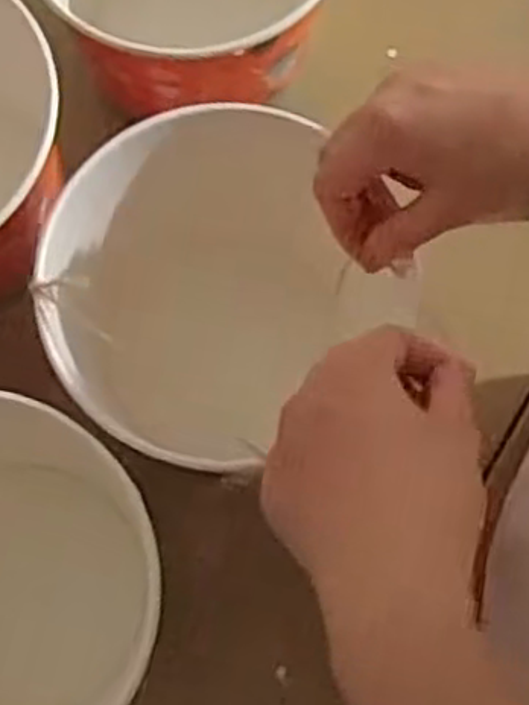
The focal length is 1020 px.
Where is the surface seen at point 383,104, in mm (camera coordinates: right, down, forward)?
(47, -97, 399)

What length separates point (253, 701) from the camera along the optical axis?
0.553 m

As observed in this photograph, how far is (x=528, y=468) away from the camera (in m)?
0.493

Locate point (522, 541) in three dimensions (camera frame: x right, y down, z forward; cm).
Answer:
(11.6, 8.5, 46.7)

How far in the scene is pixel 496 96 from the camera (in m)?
0.386

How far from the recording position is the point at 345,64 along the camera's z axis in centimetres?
61.0

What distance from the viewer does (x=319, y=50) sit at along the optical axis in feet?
1.996

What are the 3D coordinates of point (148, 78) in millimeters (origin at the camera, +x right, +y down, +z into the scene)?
(-59, -140, 516)

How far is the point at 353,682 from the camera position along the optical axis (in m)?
0.321

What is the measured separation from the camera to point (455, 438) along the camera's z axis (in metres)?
0.345

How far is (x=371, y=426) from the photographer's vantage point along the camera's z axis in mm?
347

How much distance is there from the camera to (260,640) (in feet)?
1.846
